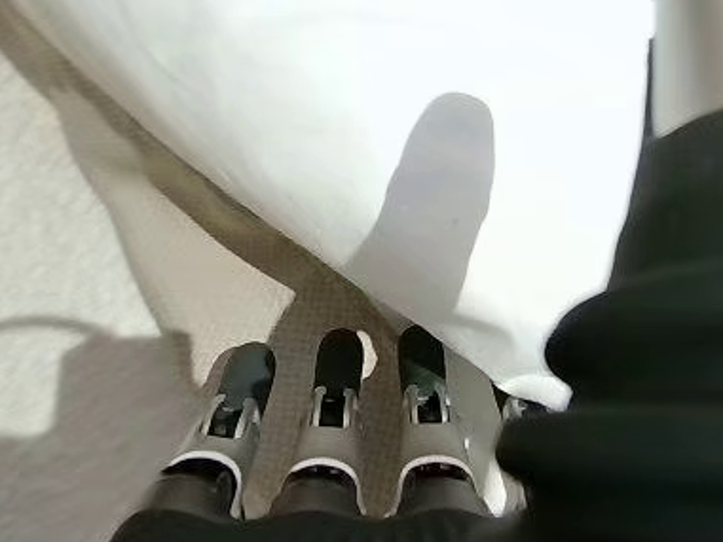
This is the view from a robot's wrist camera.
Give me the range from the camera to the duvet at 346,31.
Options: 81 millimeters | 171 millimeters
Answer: 171 millimeters
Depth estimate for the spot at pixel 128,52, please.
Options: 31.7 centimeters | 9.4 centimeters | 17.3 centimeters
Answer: 17.3 centimeters
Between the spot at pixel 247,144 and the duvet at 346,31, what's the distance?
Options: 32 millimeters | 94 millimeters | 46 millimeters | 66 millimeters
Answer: 46 millimeters
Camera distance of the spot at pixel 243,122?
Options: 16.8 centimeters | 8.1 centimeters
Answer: 16.8 centimeters
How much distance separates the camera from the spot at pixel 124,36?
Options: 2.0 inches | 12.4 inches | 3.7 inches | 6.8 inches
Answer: 6.8 inches
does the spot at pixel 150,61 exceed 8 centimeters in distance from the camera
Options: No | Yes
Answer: Yes
